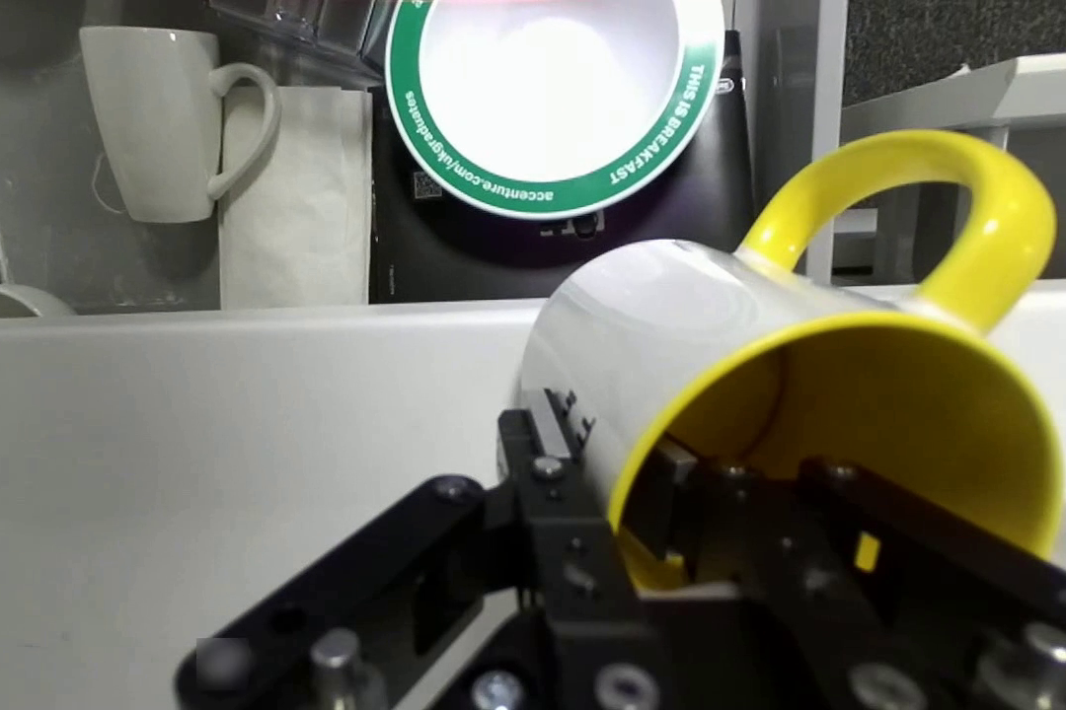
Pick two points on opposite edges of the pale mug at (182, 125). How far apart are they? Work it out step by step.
Physical span ≈ 9.8 cm
Endpoints: (98, 125), (280, 125)
Apparent span = 280 - 98 = 182 px
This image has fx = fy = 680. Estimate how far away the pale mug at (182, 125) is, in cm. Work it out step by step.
Depth = focal length * physical span / apparent span = 680 * 9.8 / 182 = 36.6 cm
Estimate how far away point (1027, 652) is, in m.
0.084
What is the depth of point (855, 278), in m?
0.413
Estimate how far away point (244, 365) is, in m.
0.242
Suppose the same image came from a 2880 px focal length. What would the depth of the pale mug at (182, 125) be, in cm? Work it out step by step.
Depth = focal length * physical span / apparent span = 2880 * 9.8 / 182 = 155.1 cm
